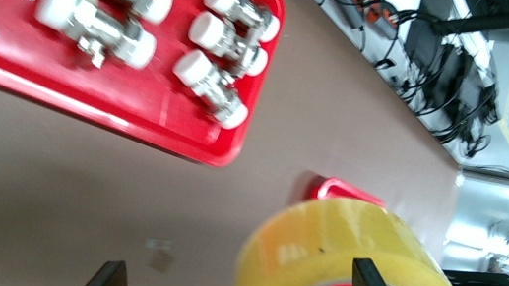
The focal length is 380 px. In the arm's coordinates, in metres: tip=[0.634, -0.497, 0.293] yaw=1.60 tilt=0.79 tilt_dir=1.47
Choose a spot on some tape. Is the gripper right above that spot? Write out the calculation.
Tape: pixel (303, 252)
Where the gripper would land: (41, 151)
Error right in the image ≈ 0.068 m
Error up in the image ≈ -0.029 m
Image right, in the arm's axes = (cos(yaw), sin(yaw)) = (cos(1.60), sin(1.60)) = (-0.029, 1.000)
Image up, in the arm's axes = (-sin(yaw), cos(yaw)) = (-1.000, -0.029)
Move = error right × image right + error up × image up = 0.068 × (-0.029, 1.000) + (-0.029) × (-1.000, -0.029) = (0.027, 0.069) m
New position = tip + move = (0.634, -0.497) + (0.027, 0.069) = (0.661, -0.428) m
Distance to move = √(0.027² + 0.069²) = 0.074 m
Lined up (within 0.02 m)? 0.074 ≥ 0.02, so no
